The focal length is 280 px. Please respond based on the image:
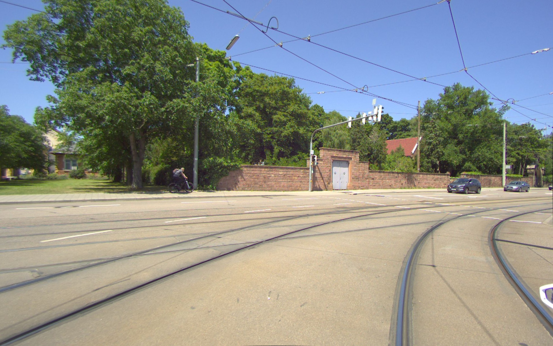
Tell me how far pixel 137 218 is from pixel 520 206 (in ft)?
63.6

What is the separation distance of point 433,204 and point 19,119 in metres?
56.8

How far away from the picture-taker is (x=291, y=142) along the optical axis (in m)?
31.7

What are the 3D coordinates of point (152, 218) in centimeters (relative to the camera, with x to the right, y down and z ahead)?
(-429, 142, 965)

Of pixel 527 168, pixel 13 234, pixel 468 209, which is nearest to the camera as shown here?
pixel 13 234

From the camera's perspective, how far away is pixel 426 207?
572 inches

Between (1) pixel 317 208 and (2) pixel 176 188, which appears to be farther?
(2) pixel 176 188

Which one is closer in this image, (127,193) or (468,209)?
(468,209)

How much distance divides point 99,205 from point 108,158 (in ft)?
59.8

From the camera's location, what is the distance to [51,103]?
17020mm

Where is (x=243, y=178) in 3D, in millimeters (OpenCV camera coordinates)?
(-2811, 296, 22732)

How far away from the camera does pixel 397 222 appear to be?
31.6 feet

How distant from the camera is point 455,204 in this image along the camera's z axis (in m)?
16.2

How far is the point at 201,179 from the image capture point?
23.2 m

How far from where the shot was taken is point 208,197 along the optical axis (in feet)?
59.3

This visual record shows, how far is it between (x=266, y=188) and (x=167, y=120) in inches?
362

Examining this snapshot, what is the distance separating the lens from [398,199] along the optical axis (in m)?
19.2

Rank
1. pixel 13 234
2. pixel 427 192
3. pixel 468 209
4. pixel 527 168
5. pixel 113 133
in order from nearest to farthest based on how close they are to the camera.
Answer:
pixel 13 234
pixel 468 209
pixel 113 133
pixel 427 192
pixel 527 168

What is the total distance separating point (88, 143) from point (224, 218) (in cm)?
2008

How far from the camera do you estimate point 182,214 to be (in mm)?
10540

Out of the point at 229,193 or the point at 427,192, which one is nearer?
the point at 229,193

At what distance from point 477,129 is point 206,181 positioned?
5792cm

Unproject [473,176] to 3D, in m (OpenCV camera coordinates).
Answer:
(29.97, 0.19, 43.58)
